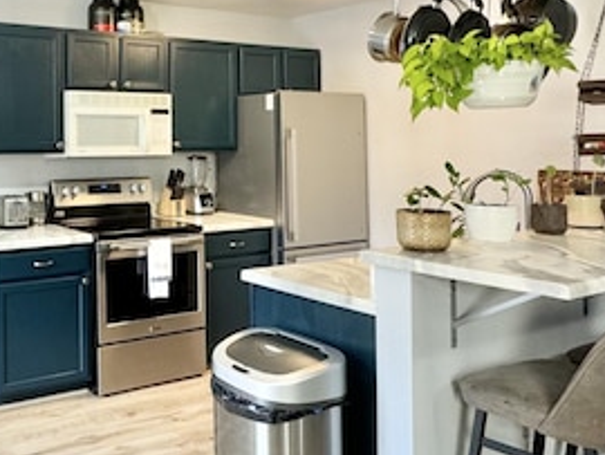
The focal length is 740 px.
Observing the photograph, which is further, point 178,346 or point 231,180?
point 231,180

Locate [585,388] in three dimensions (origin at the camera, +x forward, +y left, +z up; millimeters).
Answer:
(1955, -682, -400)

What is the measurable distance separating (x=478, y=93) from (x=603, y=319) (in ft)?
3.76

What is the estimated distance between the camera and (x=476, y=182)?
2471 mm

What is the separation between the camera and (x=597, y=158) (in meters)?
3.75

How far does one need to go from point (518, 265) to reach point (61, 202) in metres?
3.08

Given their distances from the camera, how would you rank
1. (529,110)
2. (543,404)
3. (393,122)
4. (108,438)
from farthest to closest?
(393,122)
(529,110)
(108,438)
(543,404)

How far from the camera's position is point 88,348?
3.94m

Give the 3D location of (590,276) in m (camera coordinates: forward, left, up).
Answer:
(1.92, -0.68, -0.12)

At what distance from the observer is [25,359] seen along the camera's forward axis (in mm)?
3715

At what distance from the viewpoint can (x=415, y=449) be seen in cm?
223

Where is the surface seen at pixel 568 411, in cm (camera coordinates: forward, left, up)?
(198, -65, -46)

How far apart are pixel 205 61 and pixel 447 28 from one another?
90.7 inches

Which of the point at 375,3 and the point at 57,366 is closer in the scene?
the point at 57,366

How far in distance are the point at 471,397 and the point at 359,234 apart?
2.90 meters

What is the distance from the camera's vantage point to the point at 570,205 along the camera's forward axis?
9.96 ft

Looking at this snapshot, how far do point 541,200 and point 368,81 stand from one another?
2.08 m

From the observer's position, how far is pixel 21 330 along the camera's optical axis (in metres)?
3.68

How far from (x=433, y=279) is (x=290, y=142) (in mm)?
2600

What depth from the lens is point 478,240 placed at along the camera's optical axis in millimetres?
2455

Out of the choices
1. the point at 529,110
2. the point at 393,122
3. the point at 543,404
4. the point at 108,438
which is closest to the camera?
the point at 543,404

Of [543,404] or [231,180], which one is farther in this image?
[231,180]

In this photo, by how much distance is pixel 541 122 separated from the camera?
13.6ft
